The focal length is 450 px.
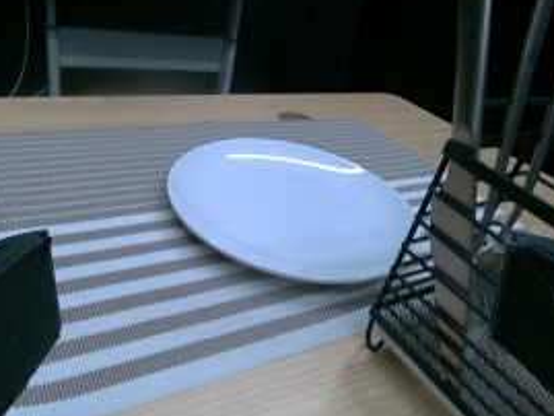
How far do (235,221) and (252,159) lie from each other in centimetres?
10.5

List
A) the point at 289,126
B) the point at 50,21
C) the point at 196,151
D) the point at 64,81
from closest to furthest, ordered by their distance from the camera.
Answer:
the point at 196,151, the point at 289,126, the point at 50,21, the point at 64,81

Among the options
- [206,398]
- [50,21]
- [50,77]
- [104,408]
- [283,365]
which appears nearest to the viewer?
[104,408]

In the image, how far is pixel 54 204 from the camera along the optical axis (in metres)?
0.308

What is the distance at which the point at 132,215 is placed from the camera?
322 millimetres

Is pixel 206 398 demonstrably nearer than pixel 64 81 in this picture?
Yes

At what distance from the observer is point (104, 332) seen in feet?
0.746

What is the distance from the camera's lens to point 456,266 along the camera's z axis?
0.211 meters

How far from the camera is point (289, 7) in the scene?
2.365 m

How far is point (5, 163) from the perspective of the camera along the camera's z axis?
1.105 ft

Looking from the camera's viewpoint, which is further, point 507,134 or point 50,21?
point 50,21

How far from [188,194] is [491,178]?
218 mm

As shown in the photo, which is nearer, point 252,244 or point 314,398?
point 314,398

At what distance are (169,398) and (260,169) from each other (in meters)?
0.243

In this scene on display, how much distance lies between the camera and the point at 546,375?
8.2cm

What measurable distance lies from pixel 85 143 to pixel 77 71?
1.818 metres

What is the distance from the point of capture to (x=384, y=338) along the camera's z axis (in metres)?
0.255

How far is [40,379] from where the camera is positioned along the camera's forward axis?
194 millimetres

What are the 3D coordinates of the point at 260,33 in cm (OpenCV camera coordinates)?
(-9.1, -90.9, 235.8)

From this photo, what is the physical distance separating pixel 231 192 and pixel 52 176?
0.475 feet

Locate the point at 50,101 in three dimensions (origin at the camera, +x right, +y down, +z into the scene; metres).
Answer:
(-0.241, -0.114, 0.454)

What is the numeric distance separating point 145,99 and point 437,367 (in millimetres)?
422

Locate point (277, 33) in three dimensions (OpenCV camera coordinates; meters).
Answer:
(-0.006, -0.924, 2.407)
